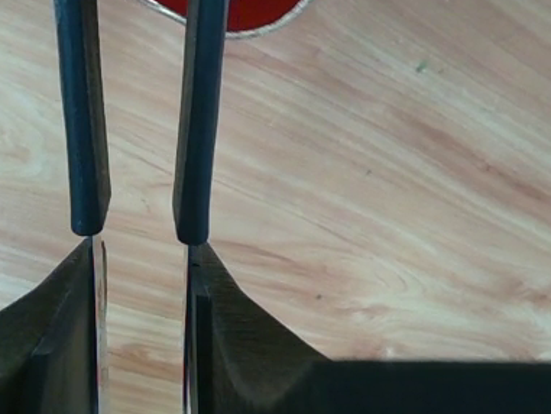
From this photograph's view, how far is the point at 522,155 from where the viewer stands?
0.312 meters

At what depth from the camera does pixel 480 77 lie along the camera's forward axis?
27.8 cm

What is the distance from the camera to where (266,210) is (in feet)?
0.978

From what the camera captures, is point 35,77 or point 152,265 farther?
point 152,265

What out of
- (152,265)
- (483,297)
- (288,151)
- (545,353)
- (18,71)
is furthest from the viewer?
(545,353)

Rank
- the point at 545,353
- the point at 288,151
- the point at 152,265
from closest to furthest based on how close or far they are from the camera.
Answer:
the point at 288,151 → the point at 152,265 → the point at 545,353

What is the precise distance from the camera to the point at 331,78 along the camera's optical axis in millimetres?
261

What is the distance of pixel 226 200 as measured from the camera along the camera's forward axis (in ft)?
0.945

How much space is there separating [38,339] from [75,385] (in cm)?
1.3

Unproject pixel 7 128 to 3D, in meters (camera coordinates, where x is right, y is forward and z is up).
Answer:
(-0.109, 0.238, 0.032)

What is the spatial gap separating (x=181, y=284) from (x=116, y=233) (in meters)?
0.049

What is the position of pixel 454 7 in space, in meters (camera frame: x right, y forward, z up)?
(0.069, 0.254, 0.078)

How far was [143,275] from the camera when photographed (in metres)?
0.307

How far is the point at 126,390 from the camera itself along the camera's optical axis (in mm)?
362

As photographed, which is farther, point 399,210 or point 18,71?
point 399,210

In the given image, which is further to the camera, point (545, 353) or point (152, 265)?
point (545, 353)

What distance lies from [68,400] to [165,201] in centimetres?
20.0

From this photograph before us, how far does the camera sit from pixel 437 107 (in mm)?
283

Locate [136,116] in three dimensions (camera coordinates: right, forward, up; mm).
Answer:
(-57, 249, 37)

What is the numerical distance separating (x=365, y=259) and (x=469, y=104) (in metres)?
0.095

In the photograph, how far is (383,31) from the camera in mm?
252

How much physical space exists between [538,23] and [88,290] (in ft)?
0.753

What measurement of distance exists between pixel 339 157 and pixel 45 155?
0.130m
